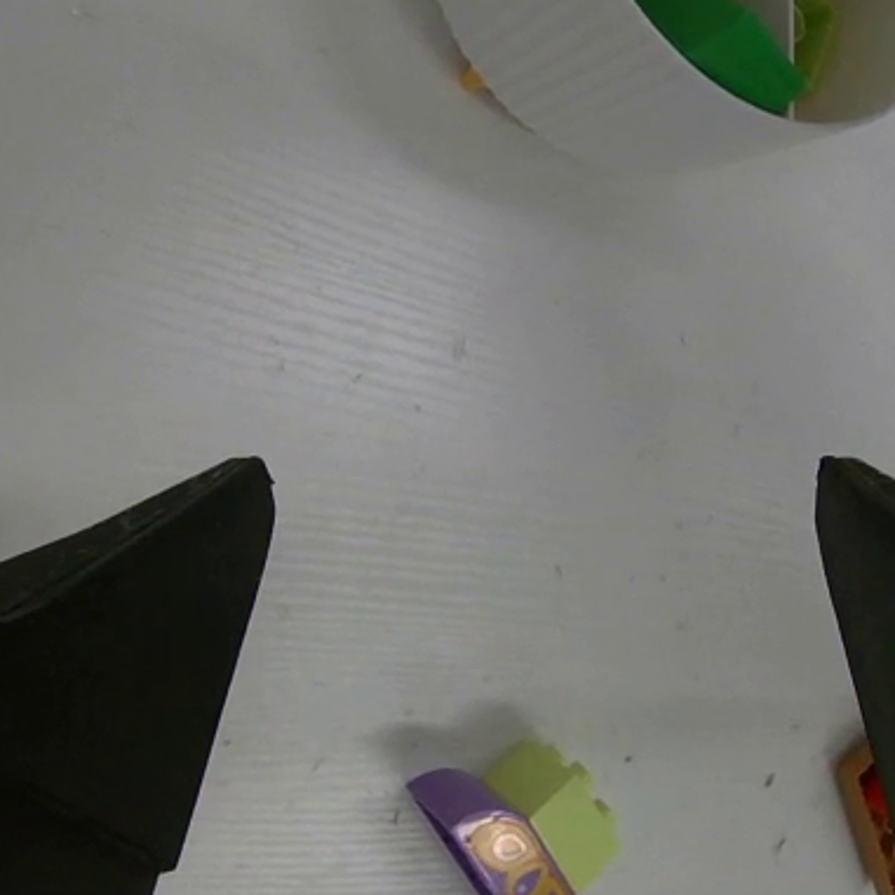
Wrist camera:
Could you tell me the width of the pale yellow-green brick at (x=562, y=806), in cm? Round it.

2 cm.

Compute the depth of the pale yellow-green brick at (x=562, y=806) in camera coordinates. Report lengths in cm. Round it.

27 cm.

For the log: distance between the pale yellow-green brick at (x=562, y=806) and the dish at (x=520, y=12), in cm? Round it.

22 cm.

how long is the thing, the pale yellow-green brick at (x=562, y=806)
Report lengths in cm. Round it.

4 cm.

